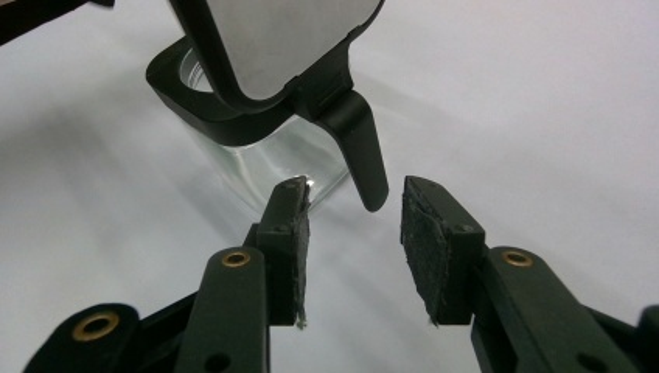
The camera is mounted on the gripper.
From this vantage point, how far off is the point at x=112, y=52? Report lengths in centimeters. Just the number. 33.7
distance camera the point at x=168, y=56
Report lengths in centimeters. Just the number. 15.0
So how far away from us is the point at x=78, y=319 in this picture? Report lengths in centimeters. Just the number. 5.7
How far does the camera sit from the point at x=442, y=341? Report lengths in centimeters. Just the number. 13.8
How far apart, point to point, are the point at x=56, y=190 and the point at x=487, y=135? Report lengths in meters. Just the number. 0.285
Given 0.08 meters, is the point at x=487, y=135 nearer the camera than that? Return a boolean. false
